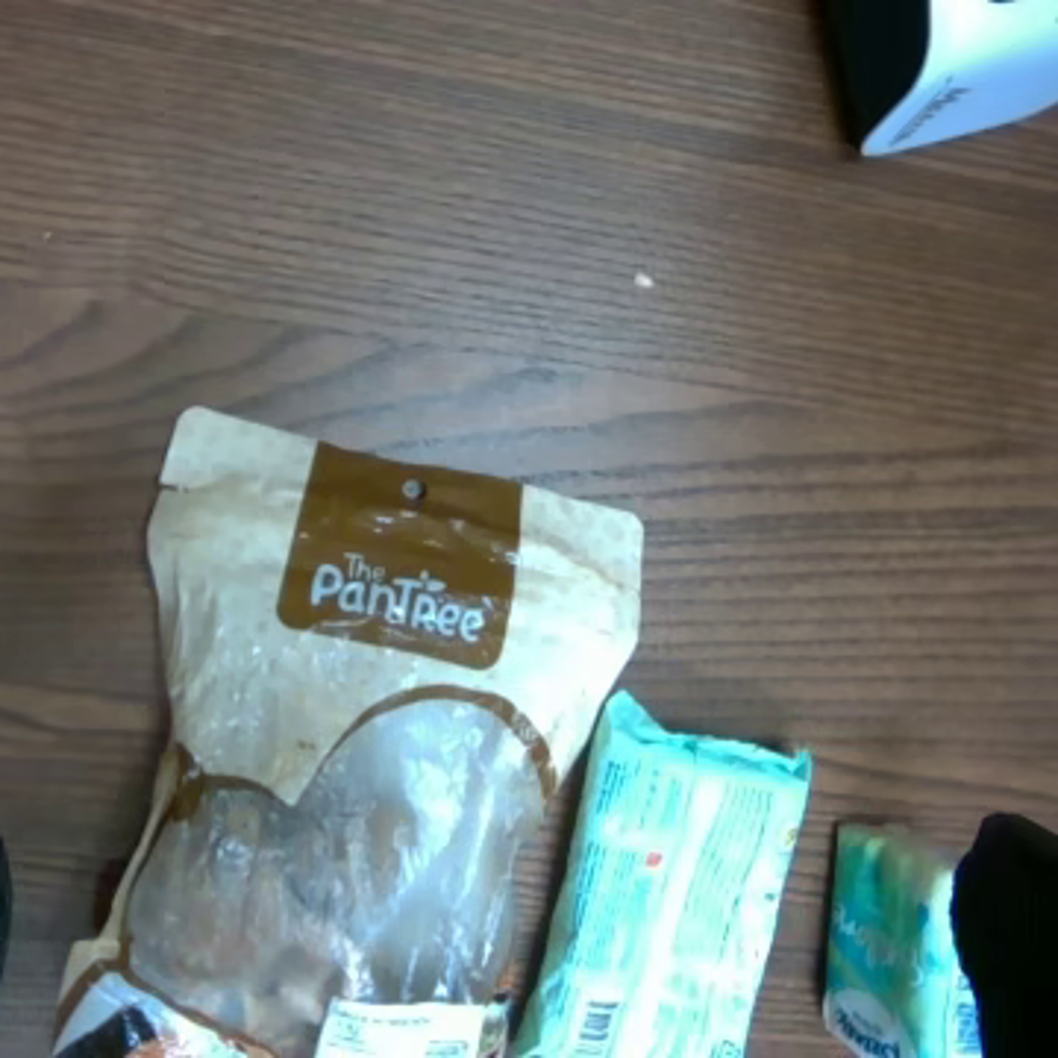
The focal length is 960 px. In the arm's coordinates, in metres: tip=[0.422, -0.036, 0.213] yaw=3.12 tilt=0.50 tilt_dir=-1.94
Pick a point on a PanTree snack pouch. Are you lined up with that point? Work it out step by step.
PanTree snack pouch: pixel (404, 601)
Spot straight below the gripper: (328, 652)
Error right in the image ≈ 0.023 m
Error up in the image ≈ 0.014 m
Image right, in the arm's axes = (cos(yaw), sin(yaw)) = (cos(3.12), sin(3.12)) = (-1.000, 0.022)
Image up, in the arm's axes = (-sin(yaw), cos(yaw)) = (-0.022, -1.000)
Move = error right · image right + error up · image up = 0.023 · (-1.000, 0.022) + 0.014 · (-0.022, -1.000) = (-0.023, -0.013) m
Goal = tip + move = (0.422, -0.036) + (-0.023, -0.013) = (0.399, -0.049) m
Length of the move = √((-0.023)² + (-0.013)²) = 0.026 m
Lined up (within 0.02 m)? 0.026 ≥ 0.02, so no
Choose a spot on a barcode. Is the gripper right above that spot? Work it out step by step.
Barcode: pixel (601, 1012)
Spot straight below the gripper: (328, 652)
Error right in the image ≈ 0.089 m
Error up in the image ≈ -0.117 m
Image right, in the arm's axes = (cos(yaw), sin(yaw)) = (cos(3.12), sin(3.12)) = (-1.000, 0.022)
Image up, in the arm's axes = (-sin(yaw), cos(yaw)) = (-0.022, -1.000)
Move = error right · image right + error up · image up = 0.089 · (-1.000, 0.022) + (-0.117) · (-0.022, -1.000) = (-0.086, 0.119) m
Goal = tip + move = (0.422, -0.036) + (-0.086, 0.119) = (0.336, 0.083) m
Length of the move = √((-0.086)² + 0.119²) = 0.147 m
Lined up (within 0.02 m)? 0.147 ≥ 0.02, so no
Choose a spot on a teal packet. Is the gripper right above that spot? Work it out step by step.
Teal packet: pixel (692, 812)
Spot straight below the gripper: (328, 652)
Error right in the image ≈ 0.116 m
Error up in the image ≈ -0.053 m
Image right, in the arm's axes = (cos(yaw), sin(yaw)) = (cos(3.12), sin(3.12)) = (-1.000, 0.022)
Image up, in the arm's axes = (-sin(yaw), cos(yaw)) = (-0.022, -1.000)
Move = error right · image right + error up · image up = 0.116 · (-1.000, 0.022) + (-0.053) · (-0.022, -1.000) = (-0.115, 0.056) m
Goal = tip + move = (0.422, -0.036) + (-0.115, 0.056) = (0.307, 0.020) m
Length of the move = √((-0.115)² + 0.056²) = 0.128 m
Lined up (within 0.02 m)? 0.128 ≥ 0.02, so no
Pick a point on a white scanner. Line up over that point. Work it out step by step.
White scanner: pixel (953, 63)
Spot straight below the gripper: (328, 652)
Error right in the image ≈ 0.183 m
Error up in the image ≈ 0.180 m
Image right, in the arm's axes = (cos(yaw), sin(yaw)) = (cos(3.12), sin(3.12)) = (-1.000, 0.022)
Image up, in the arm's axes = (-sin(yaw), cos(yaw)) = (-0.022, -1.000)
Move = error right · image right + error up · image up = 0.183 · (-1.000, 0.022) + 0.180 · (-0.022, -1.000) = (-0.187, -0.176) m
Goal = tip + move = (0.422, -0.036) + (-0.187, -0.176) = (0.235, -0.212) m
Length of the move = √((-0.187)² + (-0.176)²) = 0.257 m
Lined up to begin with (within 0.02 m)? 0.257 ≥ 0.02, so no
